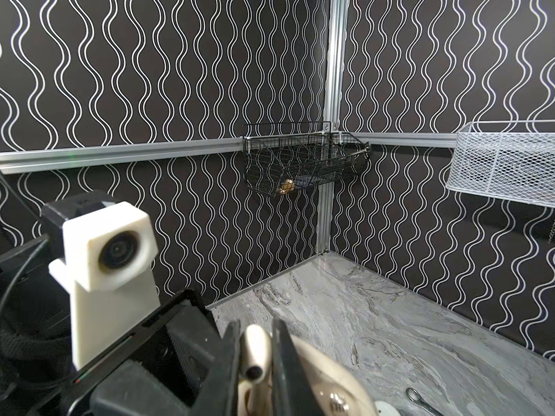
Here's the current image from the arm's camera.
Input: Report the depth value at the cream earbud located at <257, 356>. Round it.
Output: Roughly 0.08m from the viewpoint.
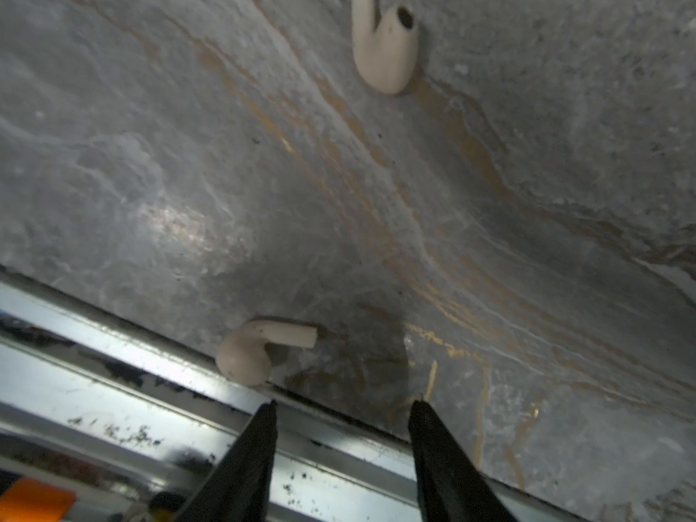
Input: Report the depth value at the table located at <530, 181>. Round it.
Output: Roughly 0.09m from the viewpoint.
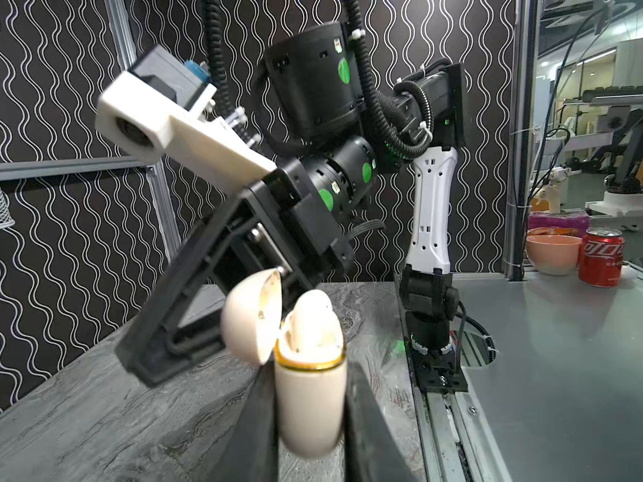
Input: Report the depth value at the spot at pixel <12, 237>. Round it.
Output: Roughly 0.53m from the viewpoint.
